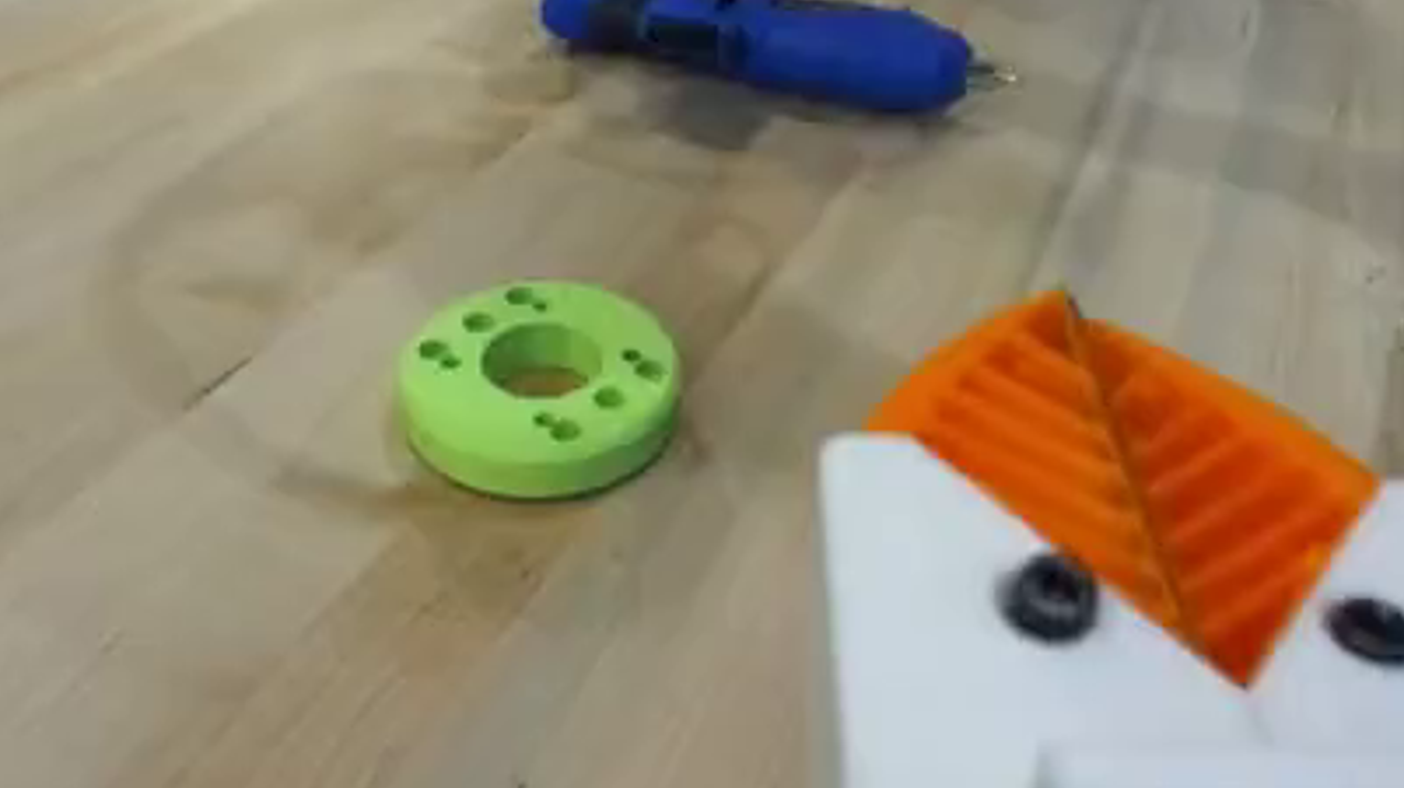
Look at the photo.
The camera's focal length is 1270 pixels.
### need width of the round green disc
8.5 cm

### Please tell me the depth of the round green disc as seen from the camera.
41.9 cm

